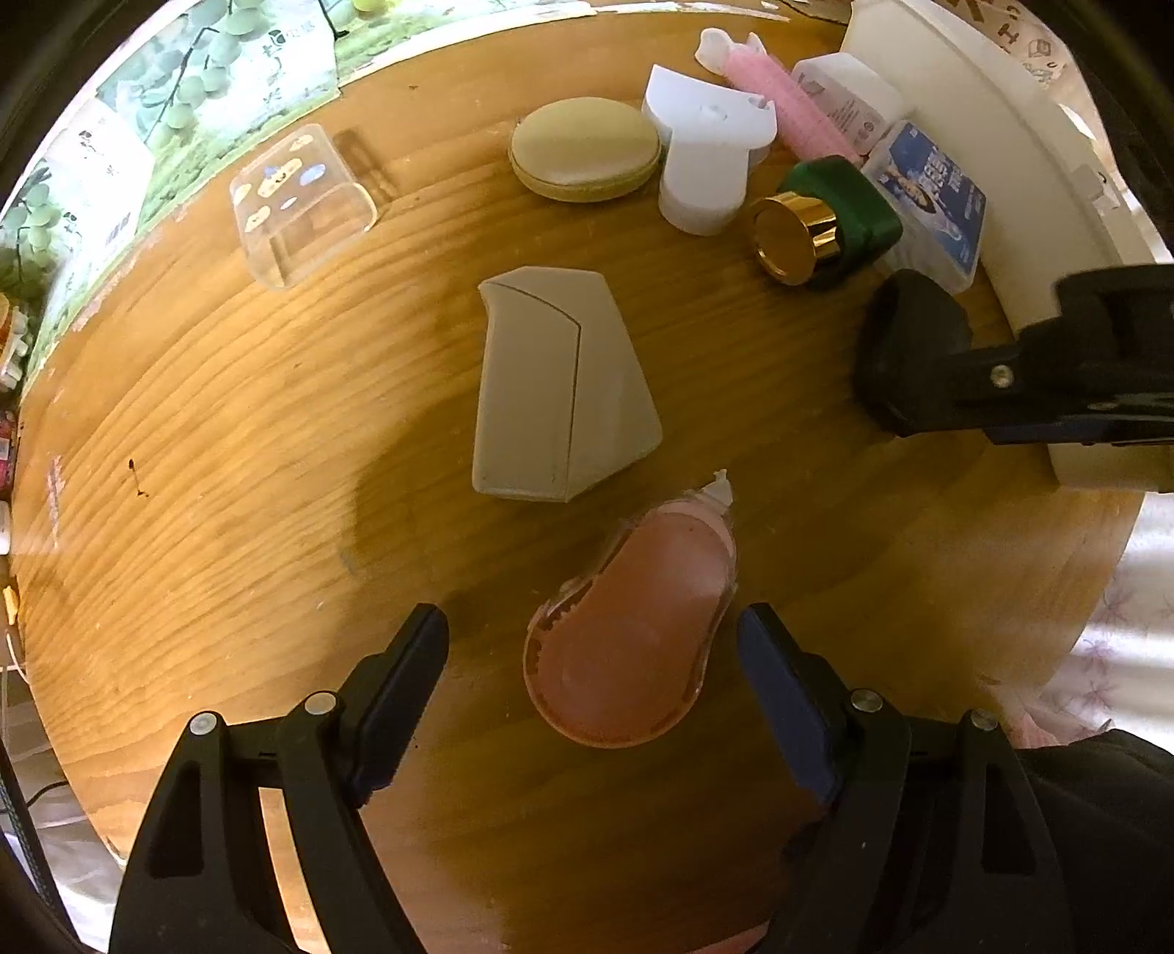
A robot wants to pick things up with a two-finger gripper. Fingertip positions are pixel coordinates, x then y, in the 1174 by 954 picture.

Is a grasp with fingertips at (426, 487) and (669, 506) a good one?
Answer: No

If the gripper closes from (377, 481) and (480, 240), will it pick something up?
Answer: No

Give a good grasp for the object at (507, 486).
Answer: [[451, 398], [688, 397]]

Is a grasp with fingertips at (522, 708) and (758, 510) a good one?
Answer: Yes

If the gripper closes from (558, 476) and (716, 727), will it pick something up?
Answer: No

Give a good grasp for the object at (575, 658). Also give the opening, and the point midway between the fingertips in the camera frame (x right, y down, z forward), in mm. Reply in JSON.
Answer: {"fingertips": [[508, 558], [740, 671]], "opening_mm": 75, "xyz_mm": [12, 36, 121]}

